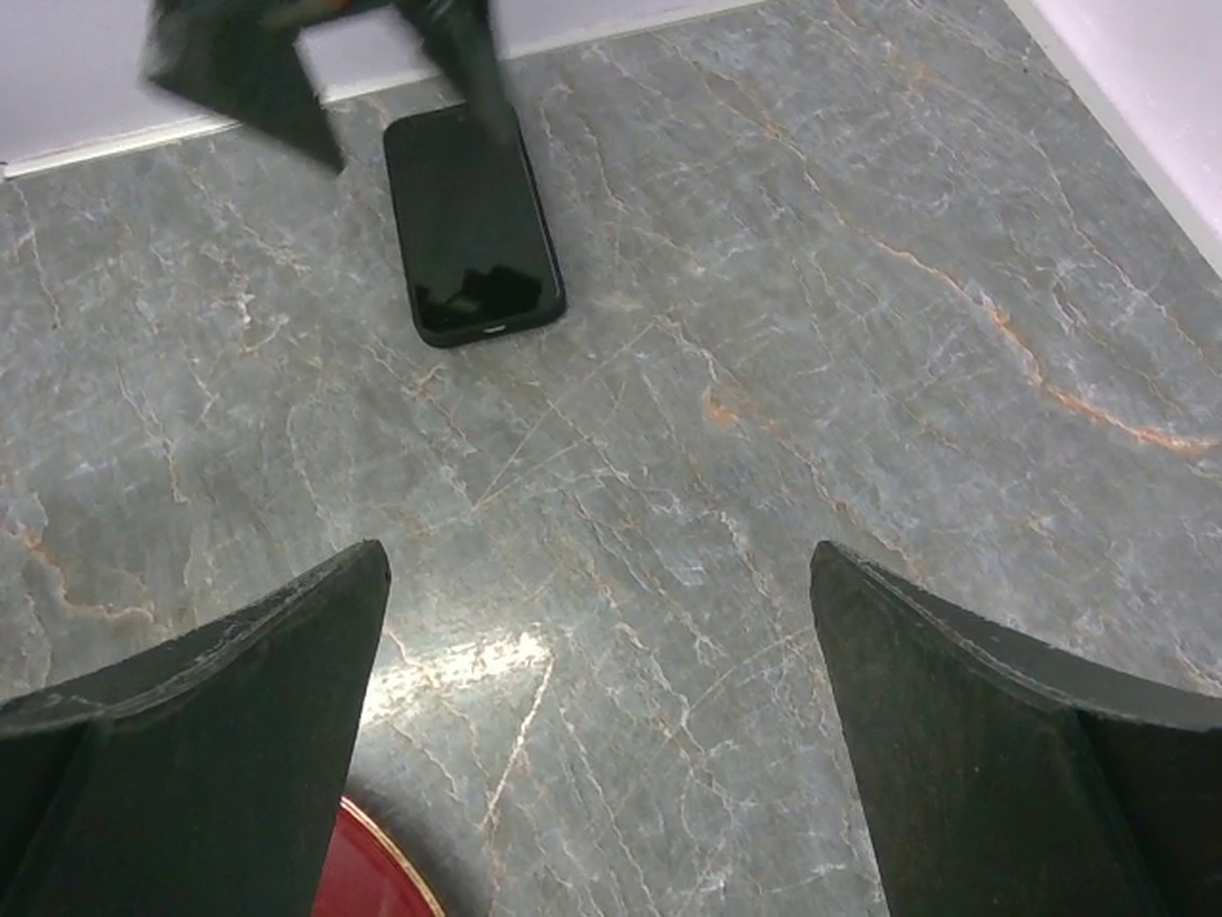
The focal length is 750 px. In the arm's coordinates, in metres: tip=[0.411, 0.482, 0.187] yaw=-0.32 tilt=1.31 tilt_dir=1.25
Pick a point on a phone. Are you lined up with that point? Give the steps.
Phone: at (482, 268)
Spot straight below the gripper: (597, 692)
Offset right in the image ≈ -0.059 m
Offset up in the image ≈ 0.203 m
Image right, in the arm's axes = (cos(yaw), sin(yaw)) = (cos(-0.32), sin(-0.32)) = (0.949, -0.315)
Image up, in the arm's axes = (-sin(yaw), cos(yaw)) = (0.315, 0.949)
Move = offset right * image right + offset up * image up = -0.059 * (0.949, -0.315) + 0.203 * (0.315, 0.949) = (0.008, 0.211) m
Target = tip + move = (0.411, 0.482) + (0.008, 0.211) = (0.419, 0.693) m
Length of the move = sqrt(0.008^2 + 0.211^2) = 0.211 m
Lined up (within 0.02 m)? 0.211 >= 0.02, so no
